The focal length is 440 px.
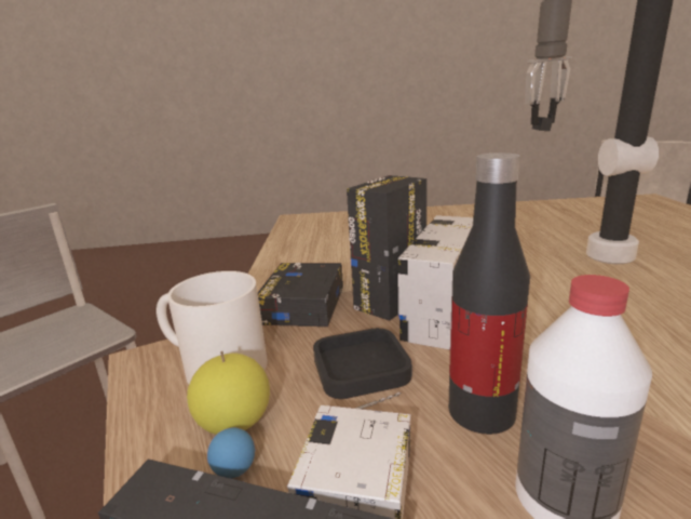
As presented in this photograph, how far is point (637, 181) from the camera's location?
661 millimetres

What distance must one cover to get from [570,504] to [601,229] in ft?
1.79

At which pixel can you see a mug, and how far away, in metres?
(214,321), 0.423 metres

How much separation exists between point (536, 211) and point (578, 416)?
2.699ft

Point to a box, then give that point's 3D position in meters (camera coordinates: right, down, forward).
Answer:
(355, 460), at (0.007, 0.146, 0.319)

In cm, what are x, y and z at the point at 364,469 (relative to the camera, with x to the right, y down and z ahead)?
(1.3, 14.9, 31.0)

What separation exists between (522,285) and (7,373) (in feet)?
4.84

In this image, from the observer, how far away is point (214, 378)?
1.212 ft

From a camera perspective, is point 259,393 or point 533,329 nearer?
point 259,393

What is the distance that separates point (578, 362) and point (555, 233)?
0.67 m

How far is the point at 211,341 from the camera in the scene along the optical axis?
1.410ft

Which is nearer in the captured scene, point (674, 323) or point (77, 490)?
point (674, 323)

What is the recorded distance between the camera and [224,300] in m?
0.51

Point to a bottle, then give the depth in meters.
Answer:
(489,305), 0.333 meters

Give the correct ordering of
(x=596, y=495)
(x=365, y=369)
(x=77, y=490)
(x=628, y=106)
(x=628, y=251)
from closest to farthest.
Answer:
(x=596, y=495)
(x=365, y=369)
(x=628, y=106)
(x=628, y=251)
(x=77, y=490)

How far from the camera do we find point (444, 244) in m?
0.52

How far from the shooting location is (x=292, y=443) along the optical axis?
14.96 inches

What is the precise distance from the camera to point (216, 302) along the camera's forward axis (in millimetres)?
507

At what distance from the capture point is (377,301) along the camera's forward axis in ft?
1.87

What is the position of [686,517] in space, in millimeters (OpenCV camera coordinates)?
(230, 174, 297)
